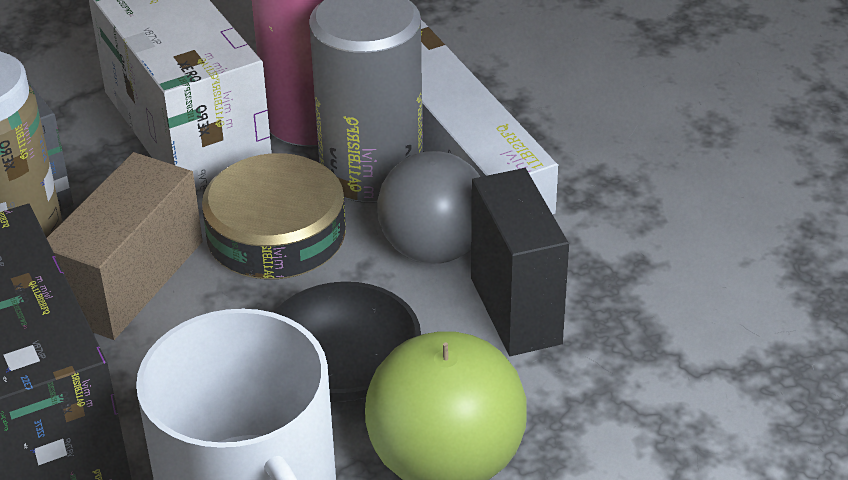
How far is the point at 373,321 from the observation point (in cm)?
90.7

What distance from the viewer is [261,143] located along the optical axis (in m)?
1.013

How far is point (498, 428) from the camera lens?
0.783m

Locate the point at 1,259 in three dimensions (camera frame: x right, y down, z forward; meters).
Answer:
(-0.219, 0.010, 0.824)

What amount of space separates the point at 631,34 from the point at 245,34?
0.276 m

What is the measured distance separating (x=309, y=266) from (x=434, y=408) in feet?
0.640

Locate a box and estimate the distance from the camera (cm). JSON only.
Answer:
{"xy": [518, 261], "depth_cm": 84.9}

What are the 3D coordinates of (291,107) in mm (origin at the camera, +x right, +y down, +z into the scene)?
(-85, -85, 1017)

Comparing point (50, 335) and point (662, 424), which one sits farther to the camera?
point (662, 424)

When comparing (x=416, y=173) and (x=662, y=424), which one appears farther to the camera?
(x=416, y=173)

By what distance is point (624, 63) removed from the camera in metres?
1.108

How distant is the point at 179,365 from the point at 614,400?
24.0 centimetres

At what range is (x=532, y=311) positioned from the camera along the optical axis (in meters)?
0.877

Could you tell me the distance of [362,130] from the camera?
37.62 inches

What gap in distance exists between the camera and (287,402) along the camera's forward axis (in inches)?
32.51

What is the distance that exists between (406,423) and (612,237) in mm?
246

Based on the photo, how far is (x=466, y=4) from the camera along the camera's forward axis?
3.827 ft

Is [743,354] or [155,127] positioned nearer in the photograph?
[743,354]
